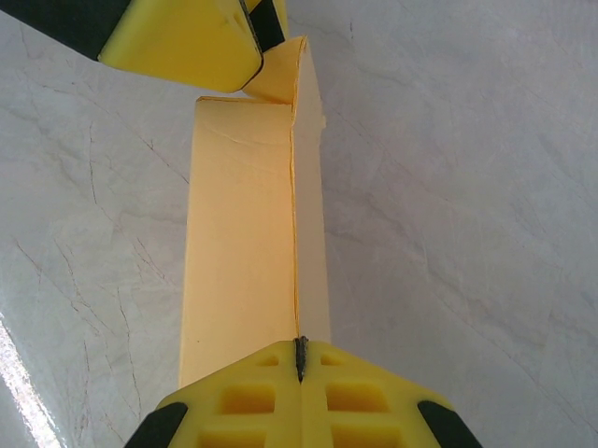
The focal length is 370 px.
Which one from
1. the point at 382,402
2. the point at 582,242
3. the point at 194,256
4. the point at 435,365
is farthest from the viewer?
the point at 582,242

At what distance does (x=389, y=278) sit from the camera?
9.55 inches

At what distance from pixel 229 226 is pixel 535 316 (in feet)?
0.756

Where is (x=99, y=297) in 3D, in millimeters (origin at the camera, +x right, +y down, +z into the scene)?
(-115, 43, 216)

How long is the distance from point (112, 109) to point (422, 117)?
0.756 feet

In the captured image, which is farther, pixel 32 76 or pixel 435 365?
pixel 32 76

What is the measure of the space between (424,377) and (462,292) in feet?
0.205

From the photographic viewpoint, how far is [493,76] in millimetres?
312

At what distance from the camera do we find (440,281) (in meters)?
0.247

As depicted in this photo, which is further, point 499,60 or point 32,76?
point 499,60

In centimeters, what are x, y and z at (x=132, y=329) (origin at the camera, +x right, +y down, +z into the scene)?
(-9.5, 6.0, 21.2)

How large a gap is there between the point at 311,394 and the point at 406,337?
0.185 meters

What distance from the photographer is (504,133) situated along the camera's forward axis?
293mm

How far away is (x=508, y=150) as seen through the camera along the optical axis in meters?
0.289

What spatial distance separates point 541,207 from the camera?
0.905 ft

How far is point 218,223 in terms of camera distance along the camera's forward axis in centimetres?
12.8

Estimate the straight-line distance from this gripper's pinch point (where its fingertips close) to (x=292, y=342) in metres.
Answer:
0.009

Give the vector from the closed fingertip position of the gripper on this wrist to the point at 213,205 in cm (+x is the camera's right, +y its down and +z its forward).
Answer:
(-3.0, -4.2, 3.8)

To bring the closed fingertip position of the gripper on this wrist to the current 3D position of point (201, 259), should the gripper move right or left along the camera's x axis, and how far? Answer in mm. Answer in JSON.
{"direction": "left", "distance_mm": 33}

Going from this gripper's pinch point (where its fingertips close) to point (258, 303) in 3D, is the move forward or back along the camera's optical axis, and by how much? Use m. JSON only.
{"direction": "forward", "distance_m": 0.027}

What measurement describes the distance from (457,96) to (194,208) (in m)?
0.259

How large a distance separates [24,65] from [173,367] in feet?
0.766

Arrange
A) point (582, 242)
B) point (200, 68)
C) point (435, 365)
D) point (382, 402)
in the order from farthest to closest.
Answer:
point (582, 242) → point (435, 365) → point (200, 68) → point (382, 402)

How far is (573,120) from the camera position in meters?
0.308

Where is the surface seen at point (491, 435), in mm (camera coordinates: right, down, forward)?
(119, 127, 220)

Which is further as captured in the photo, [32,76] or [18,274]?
[32,76]

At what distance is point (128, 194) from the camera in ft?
0.779
